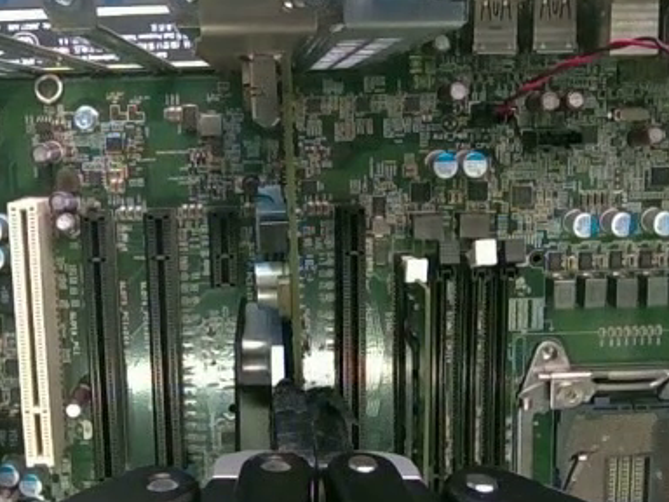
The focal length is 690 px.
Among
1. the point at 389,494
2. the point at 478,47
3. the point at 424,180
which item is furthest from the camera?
the point at 424,180

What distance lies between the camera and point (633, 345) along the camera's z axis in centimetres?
24.5

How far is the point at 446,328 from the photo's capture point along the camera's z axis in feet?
0.772

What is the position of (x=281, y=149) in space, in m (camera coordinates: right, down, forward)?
(-0.017, -0.033, 0.220)

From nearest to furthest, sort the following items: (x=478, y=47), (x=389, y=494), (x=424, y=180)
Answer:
(x=389, y=494), (x=478, y=47), (x=424, y=180)

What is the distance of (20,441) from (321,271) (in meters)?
0.116

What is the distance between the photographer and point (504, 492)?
0.104 m

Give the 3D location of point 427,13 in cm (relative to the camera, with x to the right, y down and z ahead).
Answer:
(1.5, -3.9, 11.2)

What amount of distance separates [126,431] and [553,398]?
144 mm

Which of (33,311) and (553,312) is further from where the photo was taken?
(553,312)

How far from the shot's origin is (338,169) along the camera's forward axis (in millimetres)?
224

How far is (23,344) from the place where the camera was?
0.211m

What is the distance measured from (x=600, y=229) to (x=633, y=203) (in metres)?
0.014

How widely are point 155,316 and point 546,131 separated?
5.56 inches

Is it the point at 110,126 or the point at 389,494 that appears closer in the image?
the point at 389,494

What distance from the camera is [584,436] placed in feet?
0.813

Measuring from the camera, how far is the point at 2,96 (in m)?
0.207

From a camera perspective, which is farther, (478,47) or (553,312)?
(553,312)

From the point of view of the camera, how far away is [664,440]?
251 mm

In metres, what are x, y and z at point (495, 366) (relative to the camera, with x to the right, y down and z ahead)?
(0.053, 0.038, 0.239)

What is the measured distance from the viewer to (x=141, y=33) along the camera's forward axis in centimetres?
12.9

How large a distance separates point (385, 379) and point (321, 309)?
0.032 metres

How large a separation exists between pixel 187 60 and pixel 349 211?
70mm
